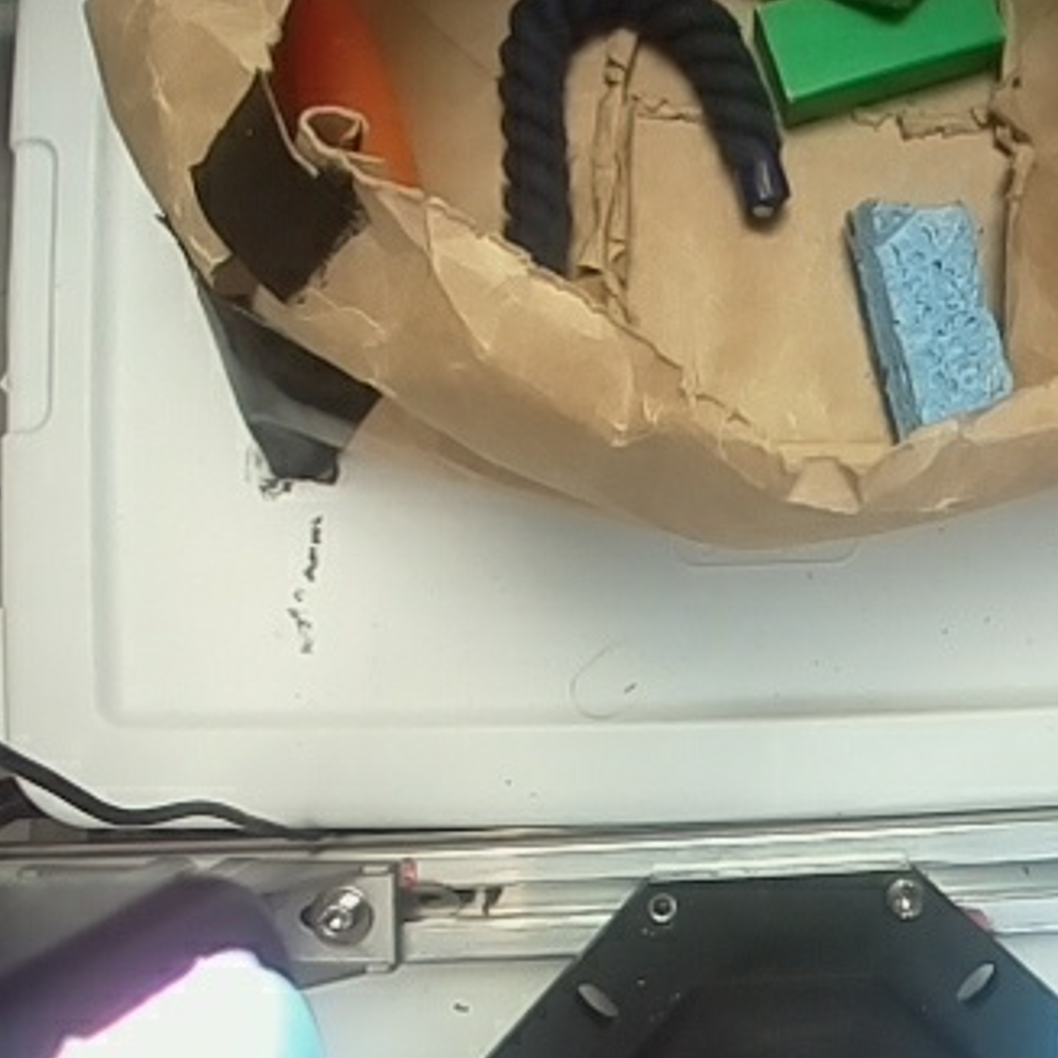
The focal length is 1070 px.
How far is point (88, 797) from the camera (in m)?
0.287
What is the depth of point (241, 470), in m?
0.290
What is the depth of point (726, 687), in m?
0.282
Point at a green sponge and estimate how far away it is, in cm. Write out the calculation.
Position in the image: (836, 53)
Opposite edges: (765, 67), (996, 4)
Size in the image = √((996 − 765)² + (67 − 4)²) = 239 px
Real size ≈ 6.3 cm
Distance = focal length × real size / size in the image = 1070 × 6.3 / 239 = 28.2 cm
